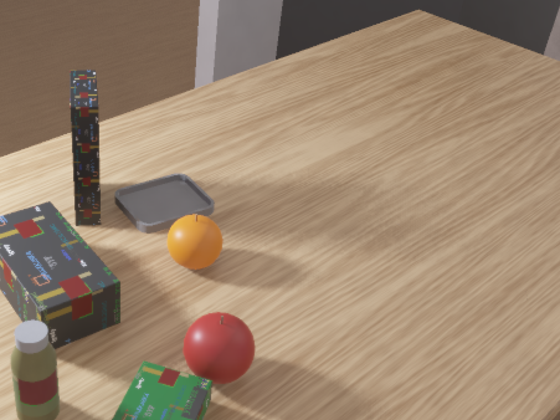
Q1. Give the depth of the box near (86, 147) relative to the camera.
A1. about 93.1 centimetres

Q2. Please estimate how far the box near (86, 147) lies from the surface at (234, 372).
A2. about 34.7 centimetres

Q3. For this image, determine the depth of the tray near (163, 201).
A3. about 105.9 centimetres

